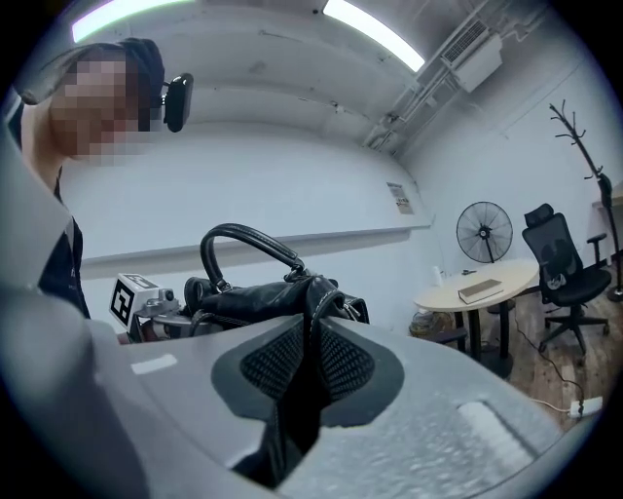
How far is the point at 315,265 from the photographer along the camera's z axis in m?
1.35

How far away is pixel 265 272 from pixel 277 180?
0.85 m

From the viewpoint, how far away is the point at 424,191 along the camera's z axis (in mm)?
2112

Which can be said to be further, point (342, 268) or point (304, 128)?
point (304, 128)

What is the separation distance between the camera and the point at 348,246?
1.54m

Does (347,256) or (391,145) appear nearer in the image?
(347,256)

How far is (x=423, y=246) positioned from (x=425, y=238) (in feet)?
0.57

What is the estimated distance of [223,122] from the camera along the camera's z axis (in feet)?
4.39

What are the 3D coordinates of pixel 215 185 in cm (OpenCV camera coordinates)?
(-84.0, -52.6, 110.2)

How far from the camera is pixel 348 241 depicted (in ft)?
5.09

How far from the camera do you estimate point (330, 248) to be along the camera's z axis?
1.46 meters

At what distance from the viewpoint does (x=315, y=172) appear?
1.51 m

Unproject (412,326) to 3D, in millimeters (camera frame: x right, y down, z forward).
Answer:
(1193, 953, 1427)

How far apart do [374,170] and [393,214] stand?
0.76 metres

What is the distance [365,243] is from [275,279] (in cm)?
105.7

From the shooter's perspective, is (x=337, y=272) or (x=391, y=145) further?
(x=391, y=145)

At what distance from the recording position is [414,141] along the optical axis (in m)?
2.04

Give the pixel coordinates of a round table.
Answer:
(481, 287)
